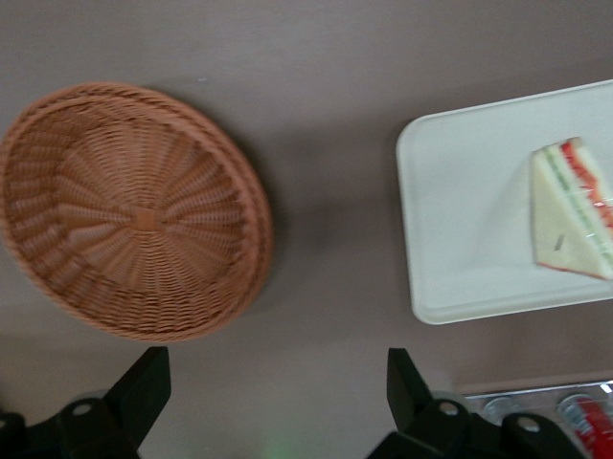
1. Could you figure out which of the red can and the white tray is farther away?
I think the red can.
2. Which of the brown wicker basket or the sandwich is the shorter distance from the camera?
The sandwich, by the look of it.
